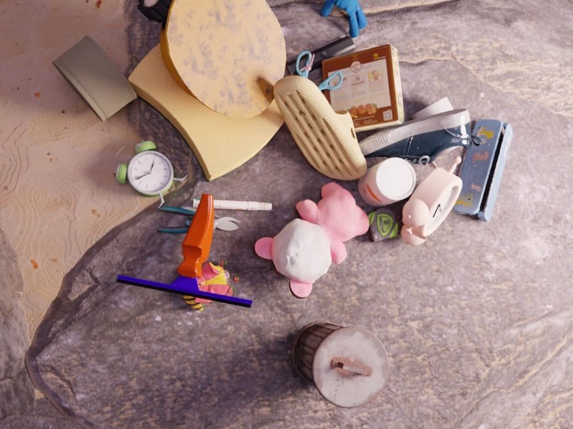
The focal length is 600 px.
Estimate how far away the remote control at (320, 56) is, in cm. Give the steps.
Opposite edges: (287, 71), (354, 42)
Physical span across the view ≈ 14.5 cm
Span in the image = √((354 - 287)² + (71 - 42)²) = 73 px
Distance = focal length × physical span / span in the image = 600 × 14.5 / 73 = 119.2 cm
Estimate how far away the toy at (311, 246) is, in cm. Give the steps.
Opposite edges: (277, 271), (355, 200)
Physical span across the view ≈ 19.8 cm
Span in the image = √((355 - 277)² + (271 - 200)²) = 105 px
Distance = focal length × physical span / span in the image = 600 × 19.8 / 105 = 113.1 cm
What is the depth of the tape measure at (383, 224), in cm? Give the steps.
Opposite edges: (383, 207), (382, 240)
Physical span across the view ≈ 6.4 cm
Span in the image = √((383 - 382)² + (240 - 207)²) = 33 px
Distance = focal length × physical span / span in the image = 600 × 6.4 / 33 = 116.4 cm
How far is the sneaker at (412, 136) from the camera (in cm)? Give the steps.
Opposite edges: (363, 155), (470, 118)
Physical span across the view ≈ 21.6 cm
Span in the image = √((470 - 363)² + (155 - 118)²) = 113 px
Distance = focal length × physical span / span in the image = 600 × 21.6 / 113 = 114.7 cm
